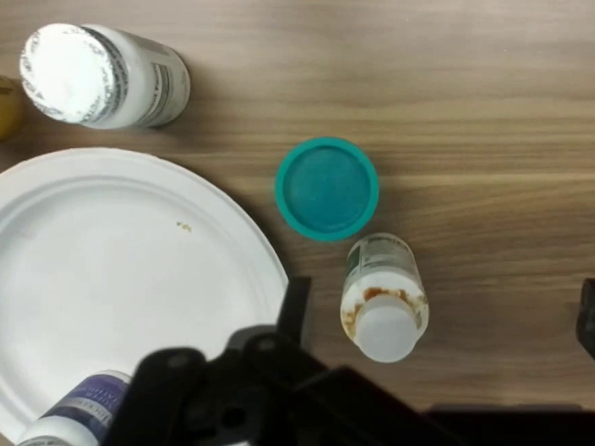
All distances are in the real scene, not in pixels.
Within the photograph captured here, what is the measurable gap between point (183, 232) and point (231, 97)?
87 mm

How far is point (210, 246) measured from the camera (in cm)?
31.3

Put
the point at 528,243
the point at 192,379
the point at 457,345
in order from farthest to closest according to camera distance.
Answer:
the point at 457,345
the point at 528,243
the point at 192,379

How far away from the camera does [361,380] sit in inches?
3.69

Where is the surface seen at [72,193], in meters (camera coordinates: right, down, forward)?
(-0.130, -0.017, 0.307)

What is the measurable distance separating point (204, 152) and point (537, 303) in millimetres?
222

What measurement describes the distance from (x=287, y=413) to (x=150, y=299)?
0.803 feet

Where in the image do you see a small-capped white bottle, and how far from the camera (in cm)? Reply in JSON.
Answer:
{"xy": [386, 298], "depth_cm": 21.5}

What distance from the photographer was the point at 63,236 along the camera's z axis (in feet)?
1.06

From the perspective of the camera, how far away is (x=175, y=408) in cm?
9.5

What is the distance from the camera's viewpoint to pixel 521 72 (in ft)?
0.87

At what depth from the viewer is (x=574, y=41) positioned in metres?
0.26

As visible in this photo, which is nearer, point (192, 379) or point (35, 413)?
point (192, 379)

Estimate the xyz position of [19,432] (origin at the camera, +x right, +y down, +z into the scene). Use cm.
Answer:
(-17.7, 13.5, 34.3)

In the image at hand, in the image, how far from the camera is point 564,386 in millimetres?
303

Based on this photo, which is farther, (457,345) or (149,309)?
(149,309)

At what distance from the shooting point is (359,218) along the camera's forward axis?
24.2 centimetres

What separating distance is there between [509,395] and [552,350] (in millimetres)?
40
